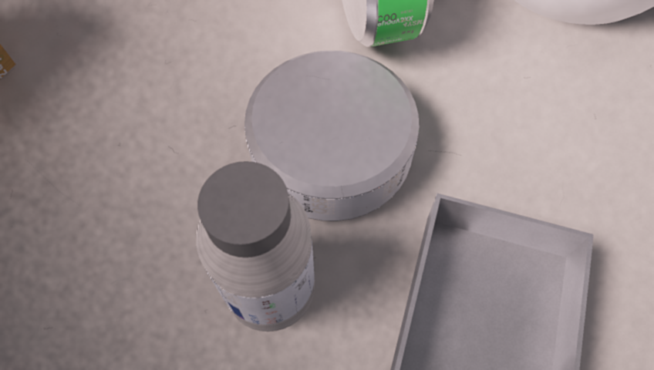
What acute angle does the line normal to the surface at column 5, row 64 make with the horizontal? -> 0 degrees
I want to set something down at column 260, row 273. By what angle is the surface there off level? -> 66 degrees
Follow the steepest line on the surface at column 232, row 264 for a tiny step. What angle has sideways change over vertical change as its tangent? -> 24 degrees
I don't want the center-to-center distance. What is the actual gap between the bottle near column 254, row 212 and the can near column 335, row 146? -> 0.016 metres
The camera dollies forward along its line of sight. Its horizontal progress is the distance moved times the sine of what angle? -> 26 degrees
